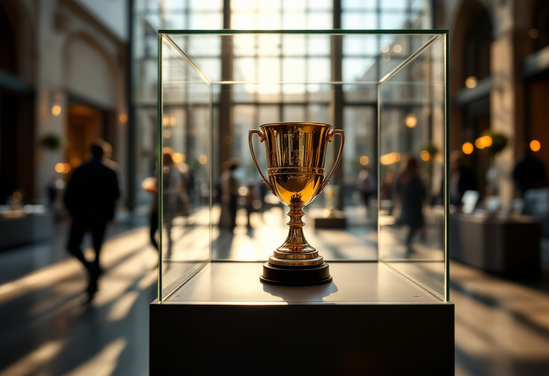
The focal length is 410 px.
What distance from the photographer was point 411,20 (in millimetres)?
10602

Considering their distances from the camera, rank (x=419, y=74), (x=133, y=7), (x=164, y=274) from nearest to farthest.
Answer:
1. (x=164, y=274)
2. (x=419, y=74)
3. (x=133, y=7)

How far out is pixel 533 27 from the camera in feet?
30.1

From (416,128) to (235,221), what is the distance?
373 cm

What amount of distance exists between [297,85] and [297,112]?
26 cm

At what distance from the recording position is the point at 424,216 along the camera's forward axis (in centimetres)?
524

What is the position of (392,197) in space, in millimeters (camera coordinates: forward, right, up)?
(6023, 1737, -136)

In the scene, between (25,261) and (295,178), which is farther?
(25,261)

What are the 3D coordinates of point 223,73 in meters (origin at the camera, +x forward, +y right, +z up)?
(2.15, -0.27, 0.60)

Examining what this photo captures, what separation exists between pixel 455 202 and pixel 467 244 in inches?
56.5

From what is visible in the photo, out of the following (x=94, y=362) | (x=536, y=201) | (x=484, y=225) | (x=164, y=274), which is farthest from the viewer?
(x=536, y=201)

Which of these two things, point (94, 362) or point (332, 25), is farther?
point (332, 25)

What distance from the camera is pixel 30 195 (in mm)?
10945

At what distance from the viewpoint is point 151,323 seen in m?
1.49

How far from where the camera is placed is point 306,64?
225 cm

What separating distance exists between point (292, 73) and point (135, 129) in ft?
38.0

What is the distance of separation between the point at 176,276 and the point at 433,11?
12.0 meters

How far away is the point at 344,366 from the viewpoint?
58.0 inches

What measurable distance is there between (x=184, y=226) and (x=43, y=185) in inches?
410

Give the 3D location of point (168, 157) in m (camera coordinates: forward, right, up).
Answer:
(1.92, -0.50, 0.14)

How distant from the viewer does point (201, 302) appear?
152cm

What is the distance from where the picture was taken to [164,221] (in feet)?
5.58

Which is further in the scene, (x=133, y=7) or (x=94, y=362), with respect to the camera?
(x=133, y=7)
